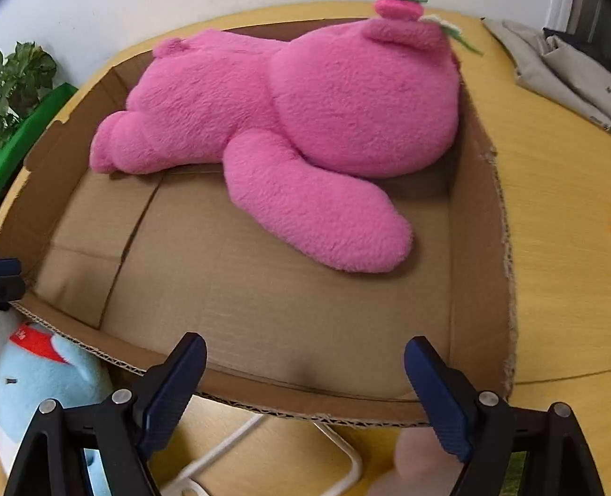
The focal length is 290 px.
### Let me know the depth of the spot at (546, 299). (Unit: centimetres)
16.7

### Depth of the spot at (192, 146) from the viewer? (Unit: centimetres)
19.4

### Tell me the distance from the camera to the spot at (201, 441). (Unit: centimetres)
15.6

### Which of the two, the spot at (321, 350) or the spot at (482, 332), is further from the camera?
spot at (321, 350)

